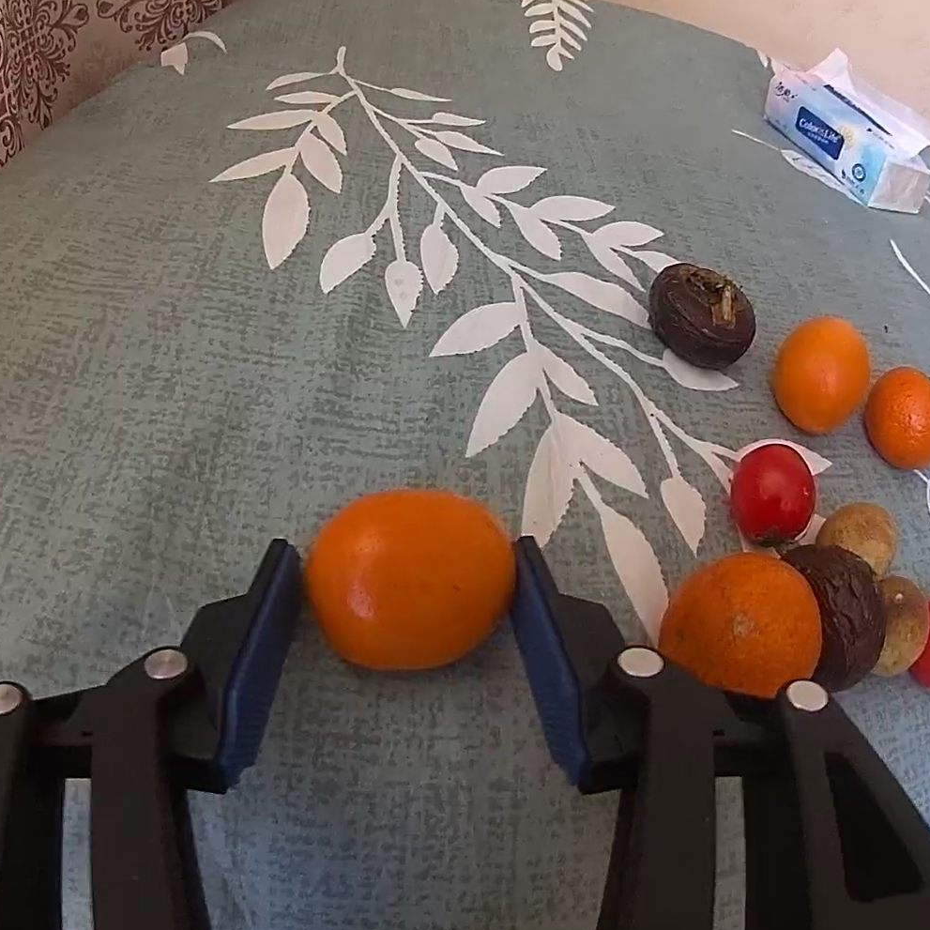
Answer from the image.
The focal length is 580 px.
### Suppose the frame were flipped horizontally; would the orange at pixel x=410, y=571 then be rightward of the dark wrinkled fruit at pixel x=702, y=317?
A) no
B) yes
B

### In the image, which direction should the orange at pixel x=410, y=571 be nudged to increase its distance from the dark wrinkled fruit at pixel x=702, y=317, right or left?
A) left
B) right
A

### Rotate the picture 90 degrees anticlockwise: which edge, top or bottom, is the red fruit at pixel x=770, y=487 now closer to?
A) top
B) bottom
A

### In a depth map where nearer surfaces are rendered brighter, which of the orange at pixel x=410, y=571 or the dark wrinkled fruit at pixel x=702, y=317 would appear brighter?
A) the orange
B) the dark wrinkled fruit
A

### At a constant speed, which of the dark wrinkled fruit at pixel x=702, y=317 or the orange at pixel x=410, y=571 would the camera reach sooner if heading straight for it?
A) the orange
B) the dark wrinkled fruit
A

